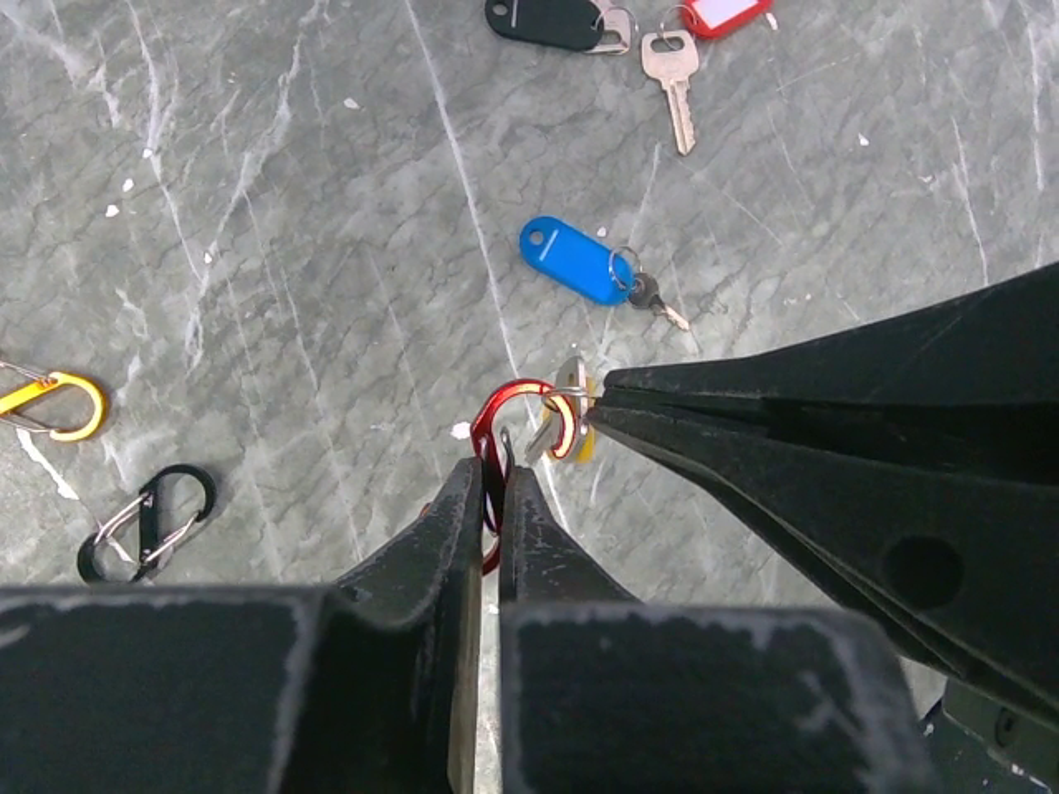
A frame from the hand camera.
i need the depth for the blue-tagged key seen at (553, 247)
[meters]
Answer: ~0.254 meters
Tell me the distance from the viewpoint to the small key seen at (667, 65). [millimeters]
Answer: ~271 millimeters
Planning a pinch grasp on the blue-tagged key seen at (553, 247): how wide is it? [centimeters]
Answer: ~2.1 centimeters
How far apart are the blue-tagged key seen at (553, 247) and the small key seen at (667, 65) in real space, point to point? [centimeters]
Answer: ~9.6 centimeters
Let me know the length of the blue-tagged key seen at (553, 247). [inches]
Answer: ~1.9 inches
